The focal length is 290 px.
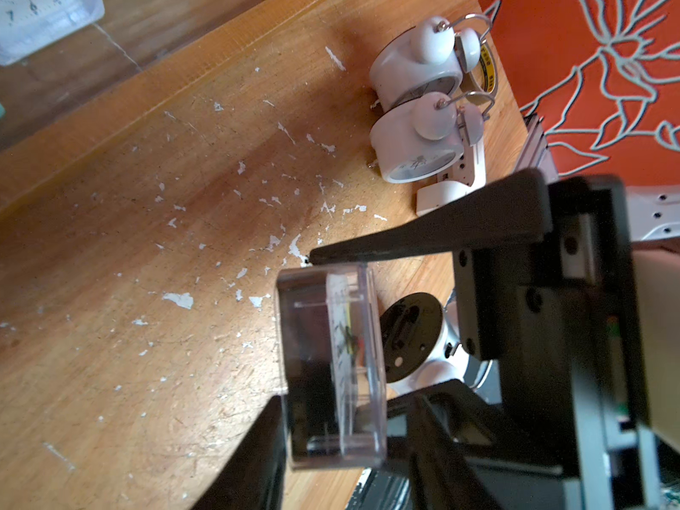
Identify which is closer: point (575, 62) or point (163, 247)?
point (163, 247)

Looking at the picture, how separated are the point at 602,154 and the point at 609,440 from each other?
731 mm

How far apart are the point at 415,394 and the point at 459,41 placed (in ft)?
0.923

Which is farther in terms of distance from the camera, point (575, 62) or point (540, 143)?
point (540, 143)

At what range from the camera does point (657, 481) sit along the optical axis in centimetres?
9.7

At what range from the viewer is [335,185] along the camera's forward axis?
0.277 m

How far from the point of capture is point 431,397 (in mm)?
146

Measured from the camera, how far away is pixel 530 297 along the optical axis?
4.29 inches

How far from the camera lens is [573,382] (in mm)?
93

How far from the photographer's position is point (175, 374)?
7.59 inches

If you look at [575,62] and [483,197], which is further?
[575,62]

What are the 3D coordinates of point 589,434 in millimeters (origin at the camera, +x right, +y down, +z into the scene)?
(81, 55, 93)

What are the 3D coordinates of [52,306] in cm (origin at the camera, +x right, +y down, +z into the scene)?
(-15.8, 2.6, 16.1)

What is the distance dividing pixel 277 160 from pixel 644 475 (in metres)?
0.258

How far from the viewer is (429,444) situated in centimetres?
7.7

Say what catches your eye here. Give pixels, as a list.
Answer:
- clear-cased square clock (332, 366)

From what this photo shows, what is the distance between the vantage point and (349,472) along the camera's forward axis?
0.886 ft

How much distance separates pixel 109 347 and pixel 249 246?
0.102 meters
